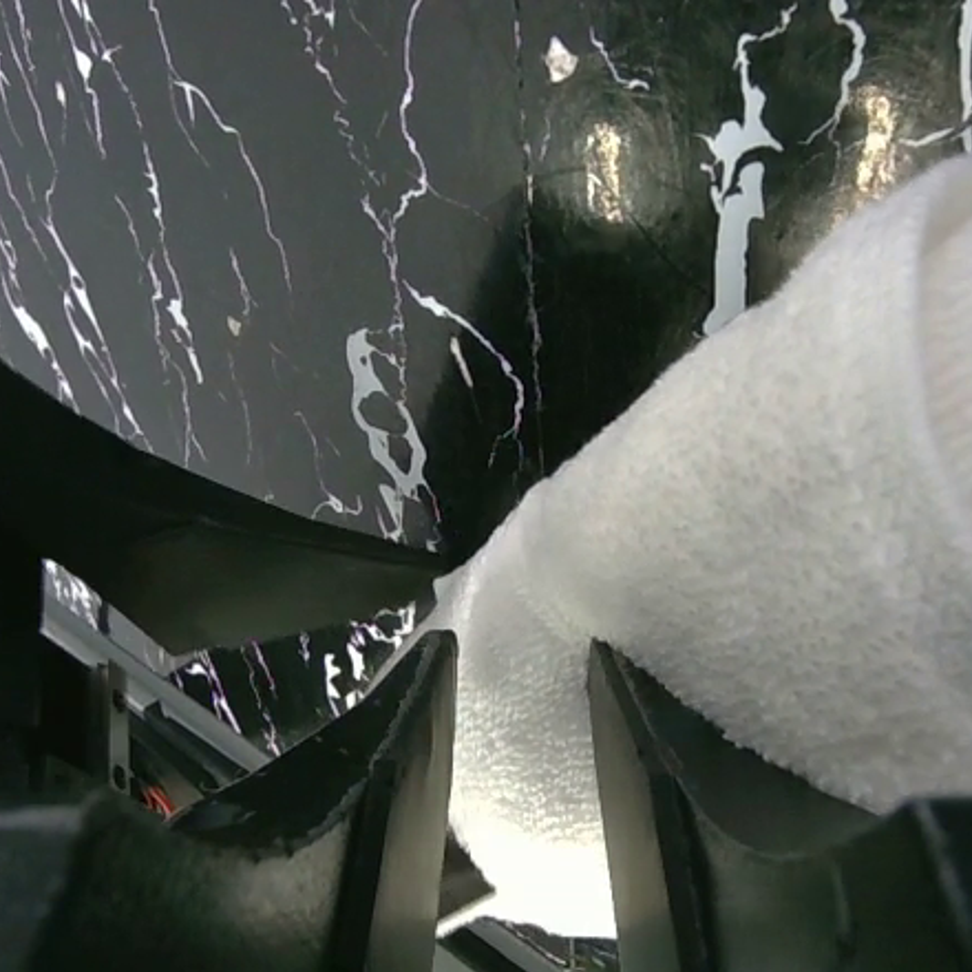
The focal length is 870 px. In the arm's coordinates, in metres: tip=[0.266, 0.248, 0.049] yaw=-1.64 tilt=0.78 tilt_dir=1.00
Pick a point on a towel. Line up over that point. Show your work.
Towel: pixel (909, 529)
Where the gripper would land: (522, 652)
Error right in the picture ≈ 0.056 m
Error up in the picture ≈ 0.044 m
Picture right, in the arm's axes = (cos(yaw), sin(yaw)) = (cos(-1.64), sin(-1.64)) = (-0.069, -0.998)
Picture up, in the arm's axes = (-sin(yaw), cos(yaw)) = (0.998, -0.069)
Move = error right × picture right + error up × picture up = 0.056 × (-0.069, -0.998) + 0.044 × (0.998, -0.069) = (0.040, -0.059) m
New position = tip + move = (0.266, 0.248) + (0.040, -0.059) = (0.306, 0.189) m
Length of the move = √(0.040² + (-0.059)²) = 0.071 m
Already lined up (within 0.02 m)? 0.071 ≥ 0.02, so no
